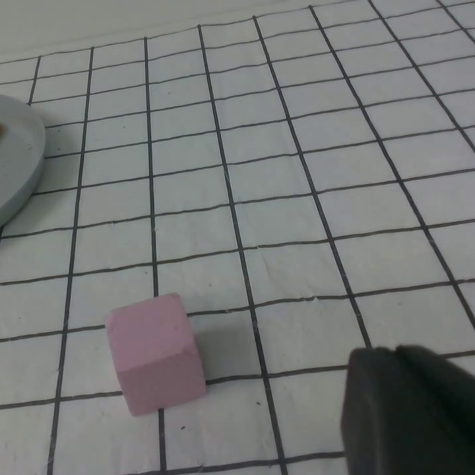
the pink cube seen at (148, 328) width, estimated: 34 mm
